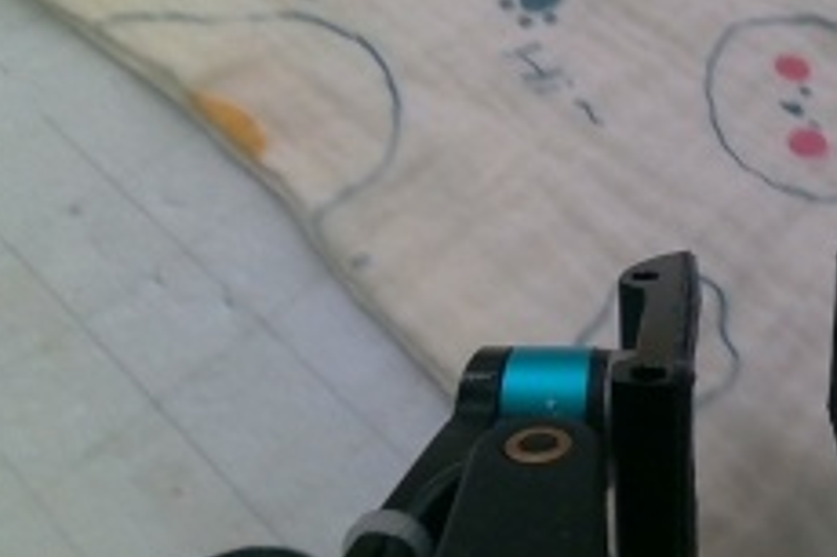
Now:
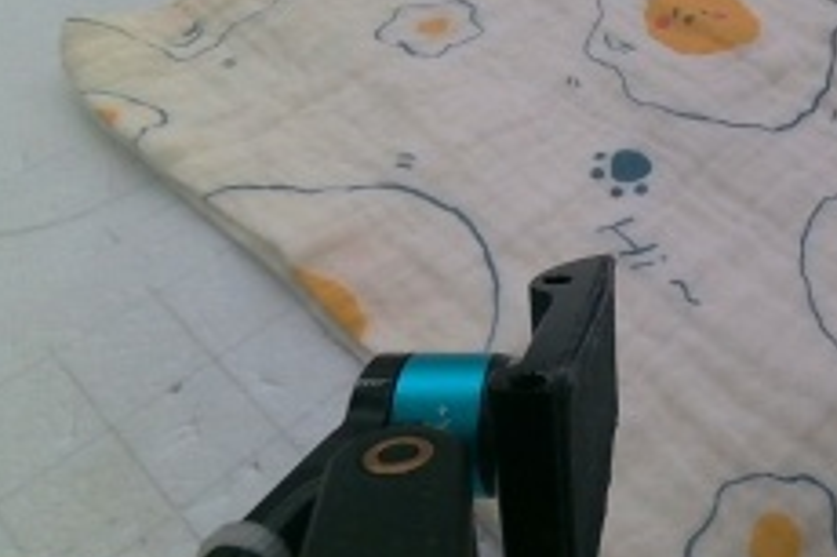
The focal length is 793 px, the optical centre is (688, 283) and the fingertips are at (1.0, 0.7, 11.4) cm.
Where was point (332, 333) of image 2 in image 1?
[234, 156]
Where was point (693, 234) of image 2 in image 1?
[600, 60]
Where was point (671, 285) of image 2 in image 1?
[575, 107]
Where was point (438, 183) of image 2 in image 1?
[341, 12]
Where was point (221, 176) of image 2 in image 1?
[114, 5]
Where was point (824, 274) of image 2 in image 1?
[729, 95]
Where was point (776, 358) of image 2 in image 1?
[675, 171]
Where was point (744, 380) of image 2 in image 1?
[642, 192]
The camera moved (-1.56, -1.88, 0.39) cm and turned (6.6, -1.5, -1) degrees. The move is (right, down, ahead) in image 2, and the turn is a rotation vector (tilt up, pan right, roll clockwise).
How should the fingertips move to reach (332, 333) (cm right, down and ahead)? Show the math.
Same point in image 1: (234, 156)
Lens distortion: small
Corrected for the turn = (234, 156) rotated by (-6.6, 1.5, 1) degrees = (268, 242)
Disparity in y = 242 − 333 = -91 px
Pixels from centre = 242 − 283 = -41 px
Depth = (focal length × move down − pixels from centre × move ahead) / disparity = (793 × (-1.88) − (-41) × 0.39) / (-91) = (-1490.84 − (-15.99)) / (-91) = -1474.85 / (-91) = 16.2 cm
Right of the camera = (x − centre x) × depth / focal length = (332 − 688) × 16.2 / 793 = -7.3 cm
Down from the camera = (y − centre y) × depth / focal length = (333 − 283) × 16.2 / 793 = 1.0 cm
Offset = (right, down, depth) − fingertips = (-7.3, 1.0, 16.2) − (1.0, 0.7, 11.4) = (-8.3, 0.3, 4.8) cm
Is that point where the fingertips would close? no
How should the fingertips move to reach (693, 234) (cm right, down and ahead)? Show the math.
Same point in image 1: (600, 60)
Lens distortion: small
Corrected for the turn = (600, 60) rotated by (-6.6, 1.5, 1) degrees = (626, 155)
Disparity in y = 155 − 234 = -79 px
Pixels from centre = 155 − 283 = -128 px
Depth = (focal length × move down − pixels from centre × move ahead) / disparity = (793 × (-1.88) − (-128) × 0.39) / (-79) = (-1490.84 − (-49.92)) / (-79) = -1440.92 / (-79) = 18.2 cm
Right of the camera = (x − centre x) × depth / focal length = (693 − 688) × 18.2 / 793 = 0.1 cm
Down from the camera = (y − centre y) × depth / focal length = (234 − 283) × 18.2 / 793 = -1.1 cm
Offset = (right, down, depth) − fingertips = (0.1, -1.1, 18.2) − (1.0, 0.7, 11.4) = (-0.9, -1.8, 6.8) cm
Is that point where the fingertips would close? no
